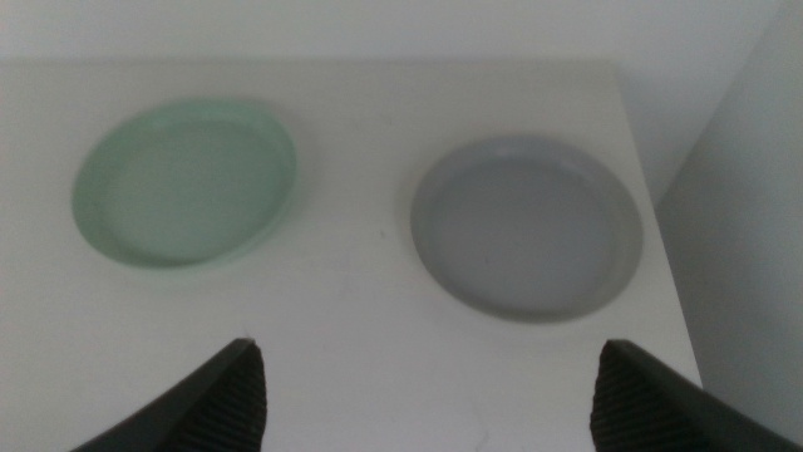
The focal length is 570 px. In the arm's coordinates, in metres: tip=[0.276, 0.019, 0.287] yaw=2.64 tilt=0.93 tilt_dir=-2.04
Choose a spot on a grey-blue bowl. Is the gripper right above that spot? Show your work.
Grey-blue bowl: pixel (527, 226)
Where the gripper would land: below the picture
Offset right in the picture: about 0.086 m
Offset up in the picture: about 0.219 m
Picture right, in the arm's axes = (cos(yaw), sin(yaw)) = (cos(2.64), sin(2.64)) = (-0.877, 0.481)
Picture up, in the arm's axes = (-sin(yaw), cos(yaw)) = (-0.481, -0.877)
Move = offset right * picture right + offset up * picture up = 0.086 * (-0.877, 0.481) + 0.219 * (-0.481, -0.877) = (-0.181, -0.151) m
New position = tip + move = (0.276, 0.019) + (-0.181, -0.151) = (0.095, -0.132) m
Distance to move = sqrt((-0.181)^2 + (-0.151)^2) = 0.236 m
Lined up (within 0.02 m)? 0.236 >= 0.02, so no
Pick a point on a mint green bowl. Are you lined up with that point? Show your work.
Mint green bowl: pixel (186, 182)
Where the gripper would land: below the picture
Offset right in the picture: about -0.208 m
Offset up in the picture: about 0.263 m
Picture right, in the arm's axes = (cos(yaw), sin(yaw)) = (cos(2.64), sin(2.64)) = (-0.877, 0.481)
Picture up, in the arm's axes = (-sin(yaw), cos(yaw)) = (-0.481, -0.877)
Move = offset right * picture right + offset up * picture up = -0.208 * (-0.877, 0.481) + 0.263 * (-0.481, -0.877) = (0.056, -0.331) m
New position = tip + move = (0.276, 0.019) + (0.056, -0.331) = (0.332, -0.312) m
Distance to move = sqrt(0.056^2 + (-0.331)^2) = 0.336 m
Lined up (within 0.02 m)? 0.336 >= 0.02, so no
